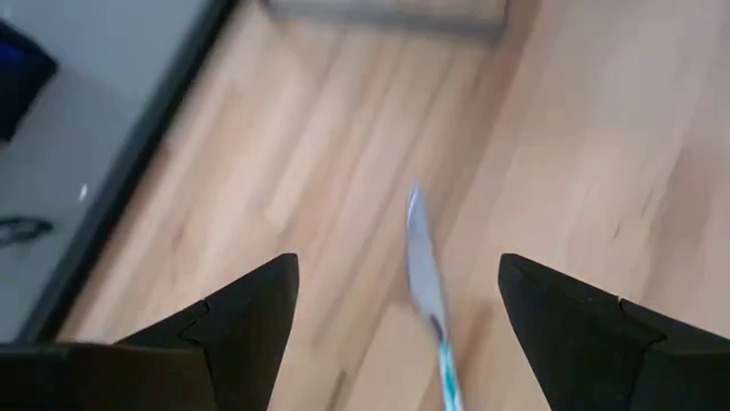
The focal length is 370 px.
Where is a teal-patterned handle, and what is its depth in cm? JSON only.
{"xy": [449, 383], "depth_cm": 22.1}
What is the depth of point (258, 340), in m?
0.077
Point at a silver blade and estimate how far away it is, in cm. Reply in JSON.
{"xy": [424, 281], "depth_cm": 24.5}
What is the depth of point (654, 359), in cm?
5.6
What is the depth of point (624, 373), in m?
0.062
